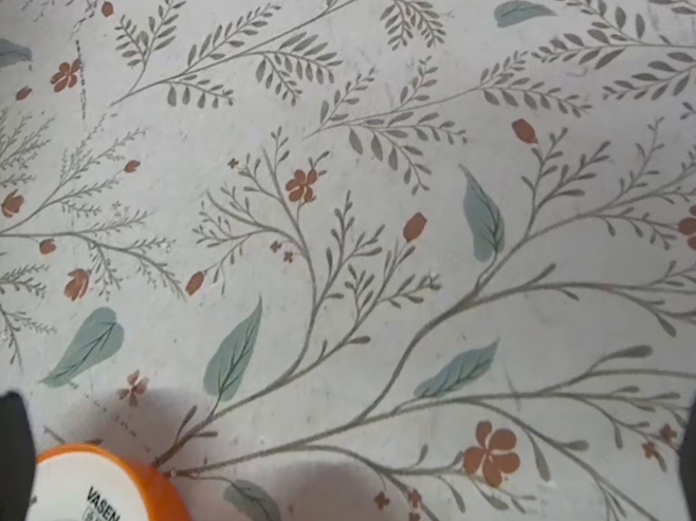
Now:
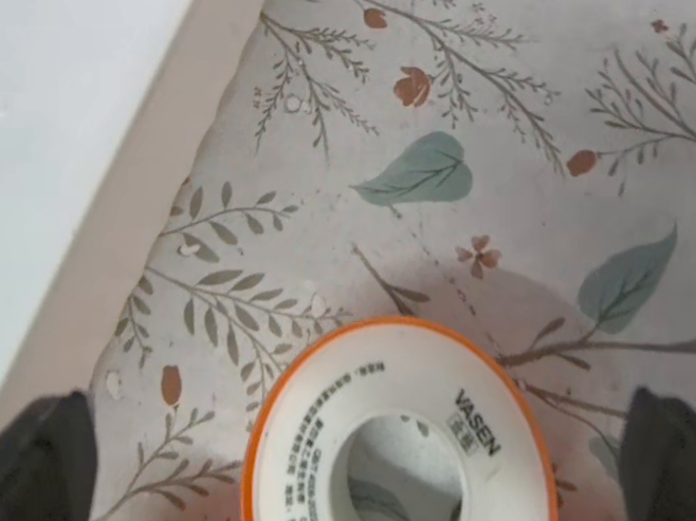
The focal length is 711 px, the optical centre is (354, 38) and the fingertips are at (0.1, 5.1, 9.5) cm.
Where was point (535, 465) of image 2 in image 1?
[143, 517]
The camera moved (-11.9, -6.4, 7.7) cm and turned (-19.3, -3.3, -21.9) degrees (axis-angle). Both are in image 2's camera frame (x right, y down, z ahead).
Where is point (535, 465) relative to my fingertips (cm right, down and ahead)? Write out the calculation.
In image 1: (143, 517)
Lens distortion: small
Without the rotation = (143, 517) rotated by (19.3, 3.3, 21.9) degrees = (112, 139)
Disparity in x = 112 - 535 = -423 px
Pixels from centre = 112 - 354 = -242 px
Depth = (focal length * move right - pixels from centre * move ahead) / disparity = (711 * (-11.9) - (-242) * 7.7) / (-423) = (-8460.9 - (-1863.4)) / (-423) = -6597.5 / (-423) = 15.6 cm
Right of the camera ~ 4.0 cm
Down from the camera ~ 8.8 cm
Offset = (right, down, depth) - fingertips = (4.0, 8.8, 15.6) - (0.1, 5.1, 9.5) = (3.9, 3.7, 6.1) cm
Between the fingers? no
